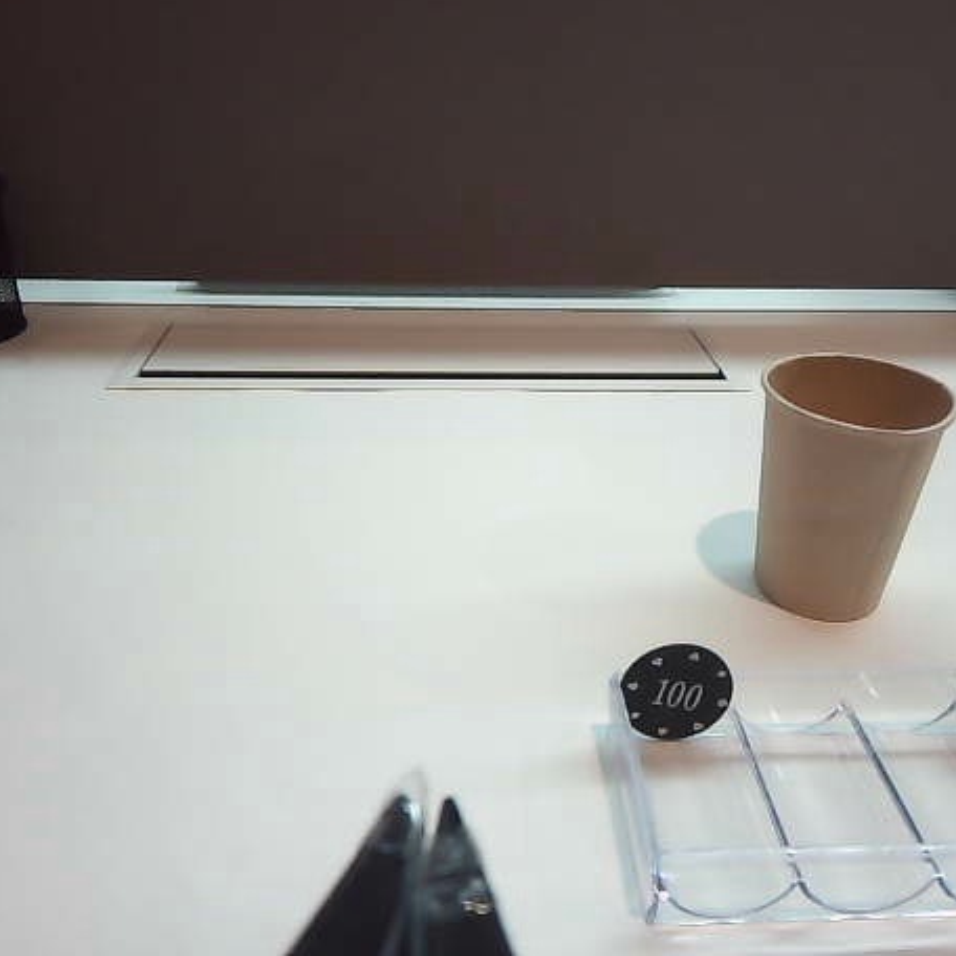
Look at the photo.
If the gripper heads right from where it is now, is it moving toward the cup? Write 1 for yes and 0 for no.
1
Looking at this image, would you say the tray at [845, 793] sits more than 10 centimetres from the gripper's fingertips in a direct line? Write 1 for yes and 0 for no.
1
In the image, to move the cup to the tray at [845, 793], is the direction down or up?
down
